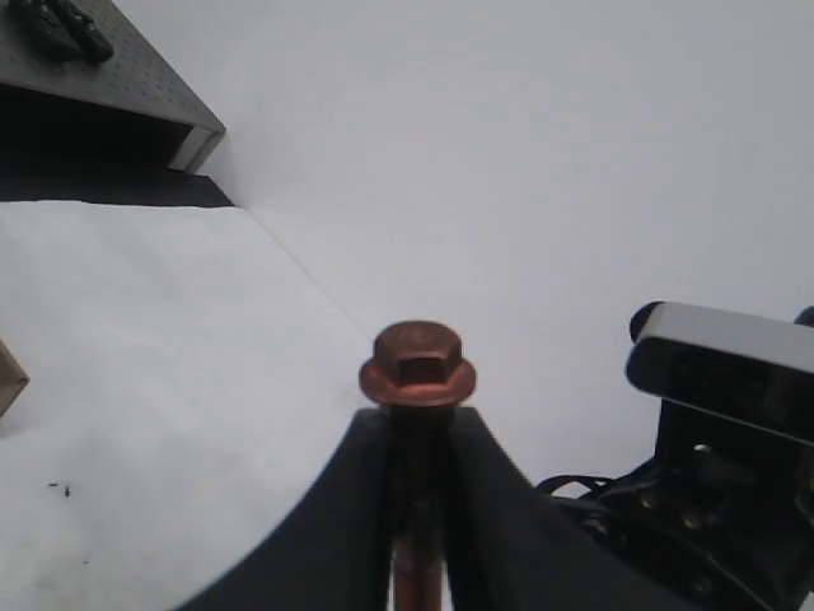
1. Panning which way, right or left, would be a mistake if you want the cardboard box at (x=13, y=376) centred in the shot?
right
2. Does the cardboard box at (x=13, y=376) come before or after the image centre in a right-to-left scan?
after
